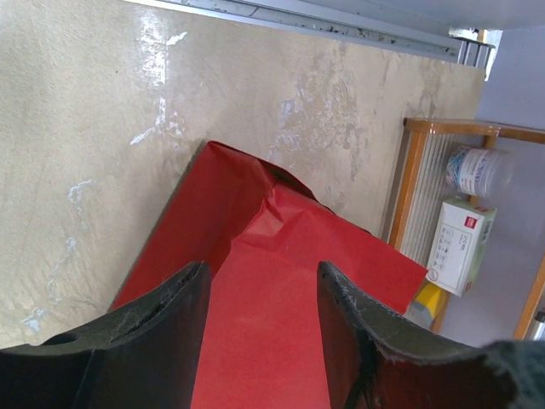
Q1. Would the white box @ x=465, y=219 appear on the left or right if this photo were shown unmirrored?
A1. right

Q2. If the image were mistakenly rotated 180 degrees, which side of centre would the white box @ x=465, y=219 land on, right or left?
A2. left

